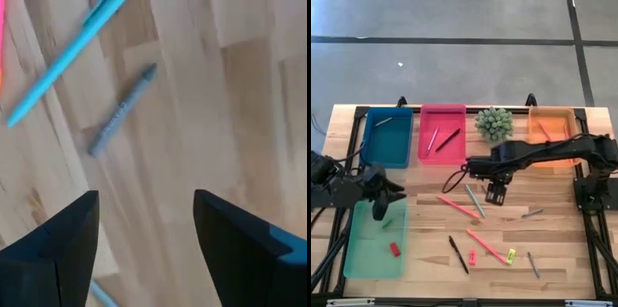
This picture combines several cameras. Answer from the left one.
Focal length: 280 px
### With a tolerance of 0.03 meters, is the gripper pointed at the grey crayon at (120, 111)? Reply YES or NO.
YES

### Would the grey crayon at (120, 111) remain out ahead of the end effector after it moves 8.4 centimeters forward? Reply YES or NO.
YES

